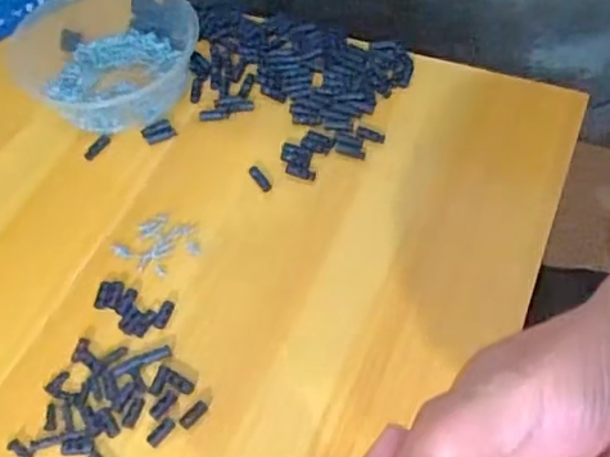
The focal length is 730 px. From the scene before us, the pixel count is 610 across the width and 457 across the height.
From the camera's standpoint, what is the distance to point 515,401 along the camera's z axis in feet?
0.774

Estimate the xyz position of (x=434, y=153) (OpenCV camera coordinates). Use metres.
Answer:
(0.101, -0.058, 0.561)

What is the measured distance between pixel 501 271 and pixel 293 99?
21.0cm

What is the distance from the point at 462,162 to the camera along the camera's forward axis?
0.555m

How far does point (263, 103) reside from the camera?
0.587 meters

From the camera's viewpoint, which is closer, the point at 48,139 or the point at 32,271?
the point at 32,271

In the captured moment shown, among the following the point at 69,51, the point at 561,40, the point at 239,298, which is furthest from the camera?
the point at 561,40

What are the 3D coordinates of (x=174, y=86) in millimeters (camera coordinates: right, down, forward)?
(-103, -114, 591)

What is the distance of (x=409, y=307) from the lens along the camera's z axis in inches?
19.90

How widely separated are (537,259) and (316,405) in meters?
0.196

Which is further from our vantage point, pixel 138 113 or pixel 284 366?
pixel 138 113

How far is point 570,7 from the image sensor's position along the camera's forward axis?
944 millimetres

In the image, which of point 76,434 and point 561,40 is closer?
point 76,434

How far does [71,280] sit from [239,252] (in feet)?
0.374

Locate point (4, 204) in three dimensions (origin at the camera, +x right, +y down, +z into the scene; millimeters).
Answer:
(-219, -18, 558)

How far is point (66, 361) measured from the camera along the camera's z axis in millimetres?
482

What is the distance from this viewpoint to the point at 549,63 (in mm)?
1036

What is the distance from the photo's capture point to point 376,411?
0.457m

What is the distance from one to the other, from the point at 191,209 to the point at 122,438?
0.164 meters

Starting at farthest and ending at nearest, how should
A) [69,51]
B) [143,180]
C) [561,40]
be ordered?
1. [561,40]
2. [69,51]
3. [143,180]

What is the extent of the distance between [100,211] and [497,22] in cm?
69.2

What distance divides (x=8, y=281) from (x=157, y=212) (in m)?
0.110

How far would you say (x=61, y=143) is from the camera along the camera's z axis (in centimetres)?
57.9
